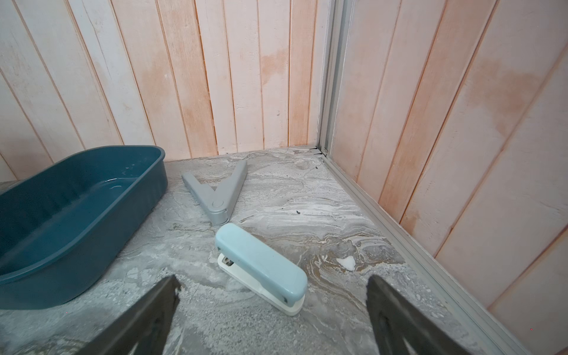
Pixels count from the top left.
Question: Relative to the camera, is pixel x=82, y=162 farther off than pixel x=374, y=327?
Answer: Yes

Question: Which is further into the scene, pixel x=205, y=159 or pixel x=364, y=189?
Answer: Pixel x=205, y=159

Question: Depth estimate for pixel x=240, y=262, please. I need it in millimetres.
Answer: 196 mm

Question: In this picture, how far from the camera is pixel x=268, y=298? I need it in millimetres.
Answer: 201 mm

